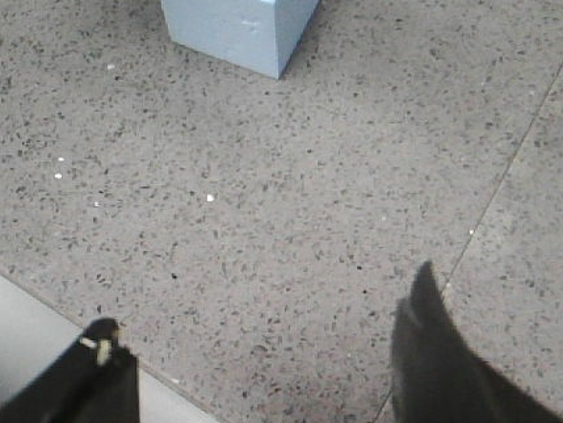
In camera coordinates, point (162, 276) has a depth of 284 mm.
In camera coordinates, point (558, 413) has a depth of 265 mm.
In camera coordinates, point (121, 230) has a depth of 291 mm.
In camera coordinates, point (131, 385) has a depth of 112 mm.
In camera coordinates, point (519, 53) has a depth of 323 mm.
